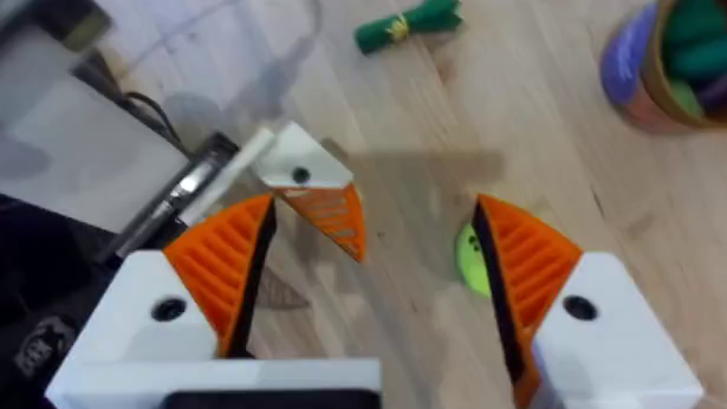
The vegetable located at [410, 19] appears at a camera distance of 39.4 centimetres.
Of pixel [117, 166] and the bucket located at [677, 62], the one sitting further away is the bucket located at [677, 62].
A string stretched from the vegetable located at [410, 19] to pixel [654, 149] would measure 26.8 centimetres.
Pixel [6, 37] and the bucket located at [677, 62] sit about 45.6 centimetres from each other.
The distance from the camera to pixel [408, 123] exceeds that to pixel [6, 37] by 28.3 centimetres.
The distance between the lens and pixel [376, 337] is 44.7 centimetres.
The depth of pixel [426, 169] is 42.7 centimetres.
A string stretched from pixel [426, 169] to pixel [117, 166] would measure 28.2 centimetres.
